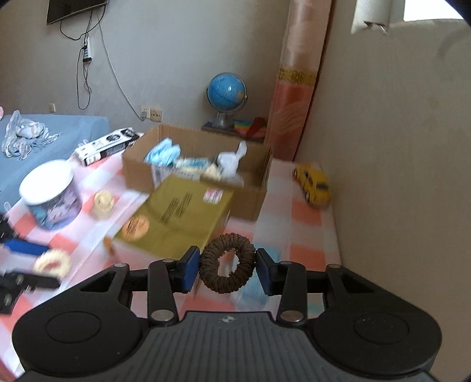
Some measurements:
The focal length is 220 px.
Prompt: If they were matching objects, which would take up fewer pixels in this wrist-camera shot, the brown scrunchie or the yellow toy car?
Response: the yellow toy car

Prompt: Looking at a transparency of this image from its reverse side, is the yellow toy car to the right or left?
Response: left

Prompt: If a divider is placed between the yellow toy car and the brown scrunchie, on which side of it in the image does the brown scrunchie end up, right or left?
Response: left

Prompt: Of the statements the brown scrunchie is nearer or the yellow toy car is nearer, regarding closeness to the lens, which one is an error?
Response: the yellow toy car is nearer

